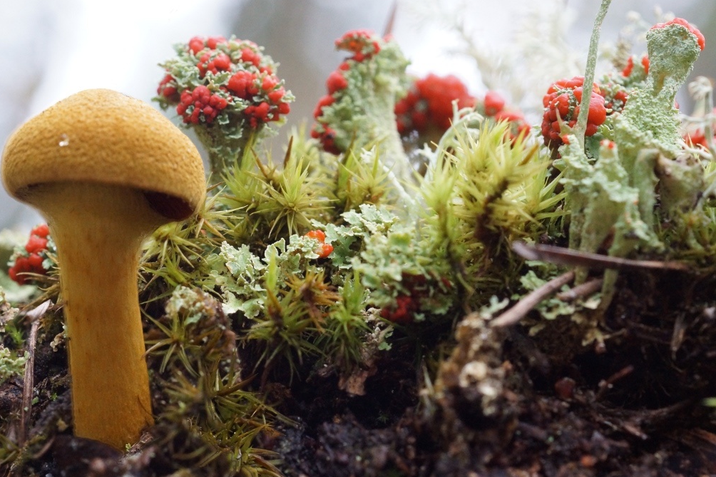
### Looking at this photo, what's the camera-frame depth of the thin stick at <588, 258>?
approx. 5.8 cm

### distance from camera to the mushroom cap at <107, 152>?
approx. 5.8 cm

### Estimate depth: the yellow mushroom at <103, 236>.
approx. 6.4 cm

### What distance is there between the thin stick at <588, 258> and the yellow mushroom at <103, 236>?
approx. 4.1 cm

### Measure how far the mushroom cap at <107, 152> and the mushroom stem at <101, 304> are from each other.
approx. 1.5 cm

